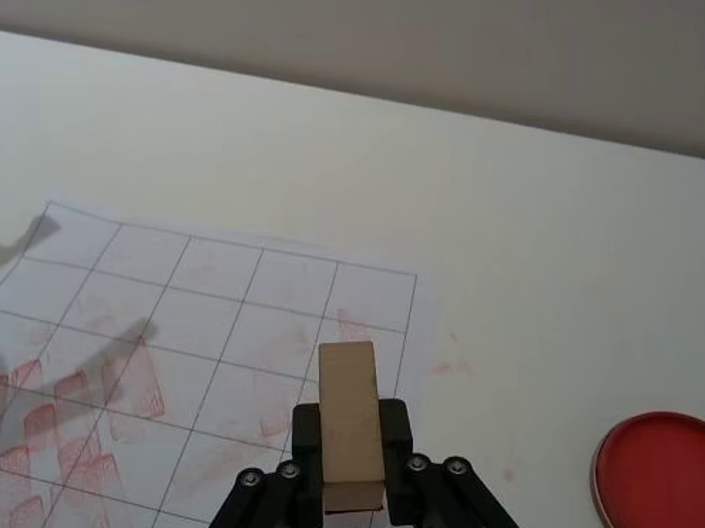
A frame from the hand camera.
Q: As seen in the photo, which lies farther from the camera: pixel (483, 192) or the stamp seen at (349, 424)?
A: Pixel (483, 192).
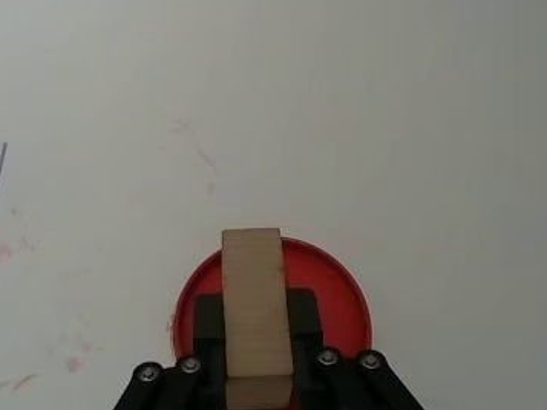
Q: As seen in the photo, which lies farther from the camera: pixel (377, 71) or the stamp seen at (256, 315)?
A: Pixel (377, 71).
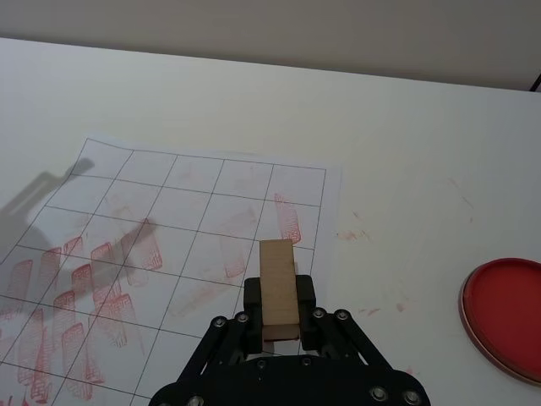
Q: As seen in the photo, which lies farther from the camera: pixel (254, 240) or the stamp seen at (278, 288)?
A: Pixel (254, 240).
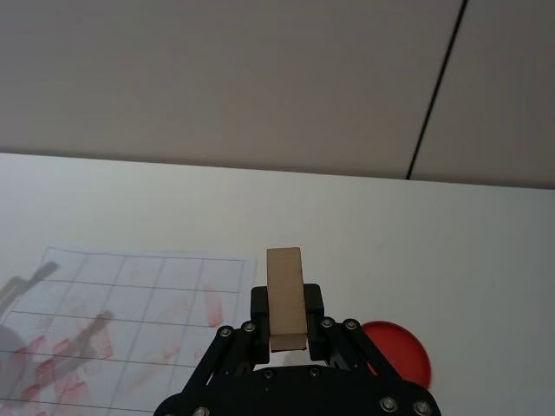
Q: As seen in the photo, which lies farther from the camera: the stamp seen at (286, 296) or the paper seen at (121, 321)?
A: The paper.
